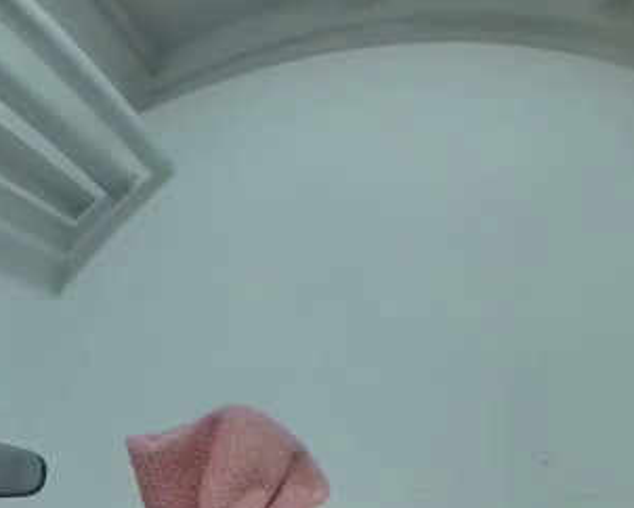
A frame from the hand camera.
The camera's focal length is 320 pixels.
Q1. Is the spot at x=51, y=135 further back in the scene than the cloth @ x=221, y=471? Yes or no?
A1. Yes

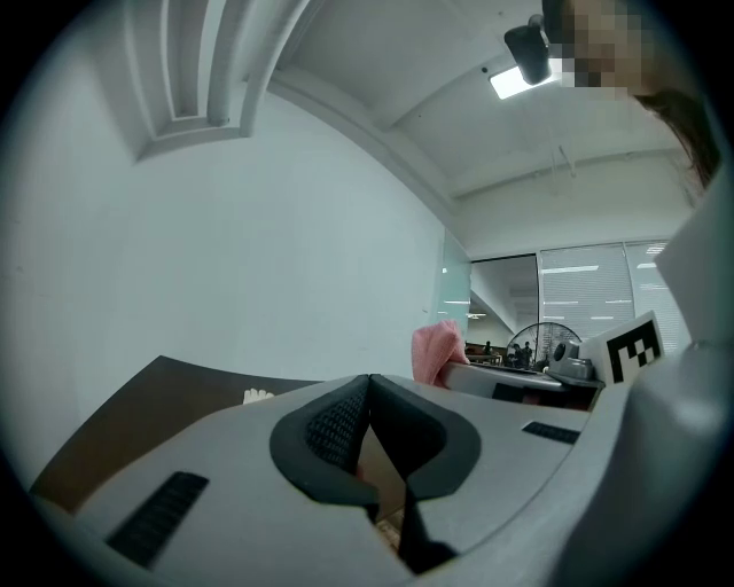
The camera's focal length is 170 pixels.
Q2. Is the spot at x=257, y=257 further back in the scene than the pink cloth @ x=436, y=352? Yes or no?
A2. Yes

